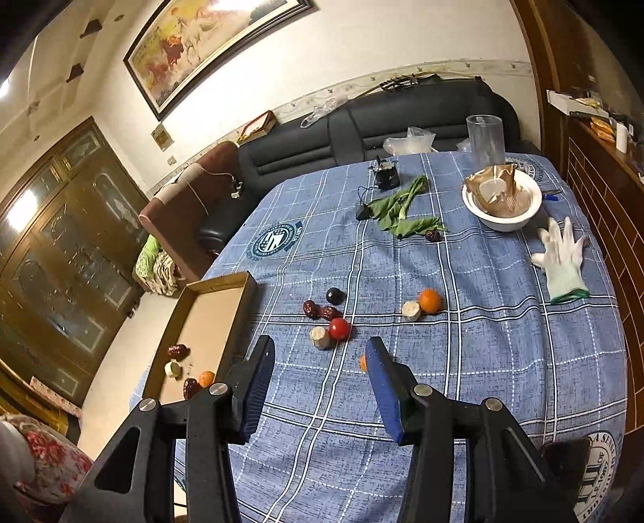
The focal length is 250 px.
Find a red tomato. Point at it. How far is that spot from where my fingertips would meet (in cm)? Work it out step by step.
Where the fingertips would meet: at (320, 345), depth ≈ 12.9 cm
Red tomato: at (339, 329), depth ≈ 33.9 cm
Forward = object depth − fingertip depth = 33.9 − 12.9 = 21.0 cm
Right of the fingertips ≈ 2.9 cm
Down from the fingertips ≈ 3.5 cm
Total distance = √(forward² + right² + down²) = √(21.0² + 2.9² + 3.5²) = 21.5 cm
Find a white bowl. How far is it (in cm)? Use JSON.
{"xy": [503, 201], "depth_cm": 30.4}
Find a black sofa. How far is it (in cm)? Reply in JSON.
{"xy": [362, 133], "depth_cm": 120.4}
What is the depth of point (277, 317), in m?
0.43
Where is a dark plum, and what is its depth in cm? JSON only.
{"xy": [334, 297], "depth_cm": 39.0}
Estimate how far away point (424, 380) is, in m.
0.26
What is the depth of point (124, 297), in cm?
268.5
